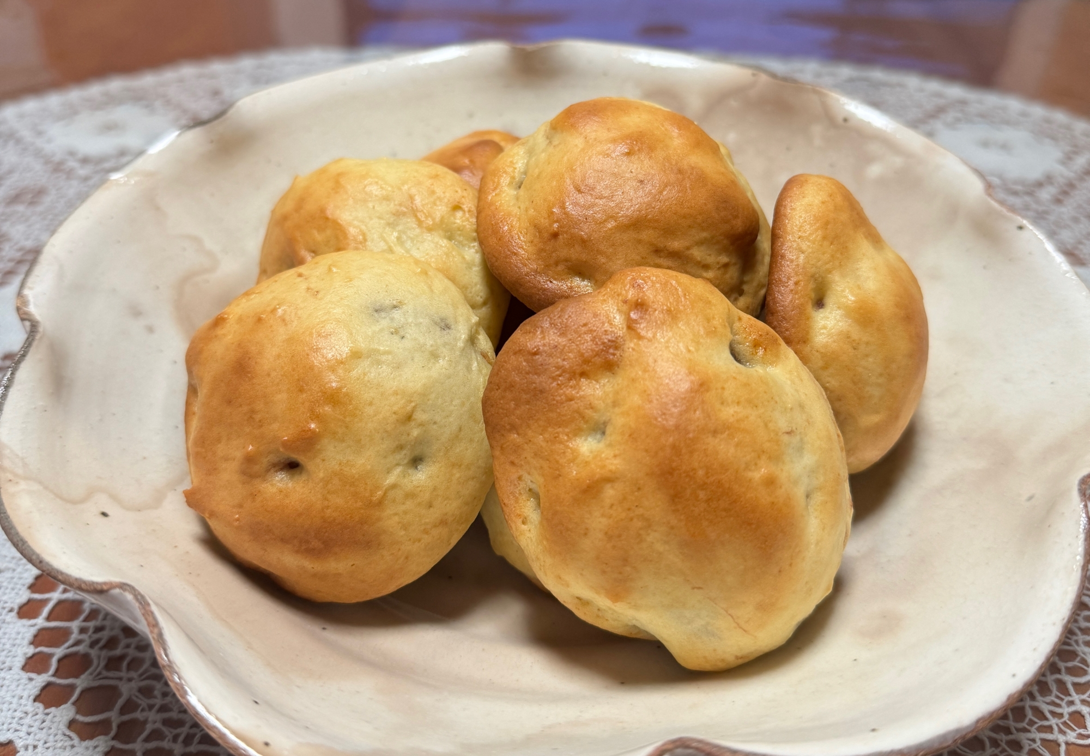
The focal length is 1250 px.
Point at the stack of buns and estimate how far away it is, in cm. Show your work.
Position in the image: (583, 398)
Edge pixels: (191, 381), (921, 376)
Size in the image = sqrt((921 - 191)^2 + (381 - 376)^2) = 730 px
Physical size ≈ 14.6 cm
Distance from the camera = focal length * physical size / size in the image = 1250 * 14.6 / 730 = 25.0 cm
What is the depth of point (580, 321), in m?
0.24
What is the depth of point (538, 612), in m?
0.27
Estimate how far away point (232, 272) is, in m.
0.32
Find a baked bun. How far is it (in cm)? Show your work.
Position in the image: (670, 467)
Edge pixels: (552, 307), (788, 634)
Size in the image = sqrt((788 - 552)^2 + (634 - 307)^2) = 403 px
Physical size ≈ 7.5 cm
Distance from the camera = focal length * physical size / size in the image = 1250 * 7.5 / 403 = 23.3 cm
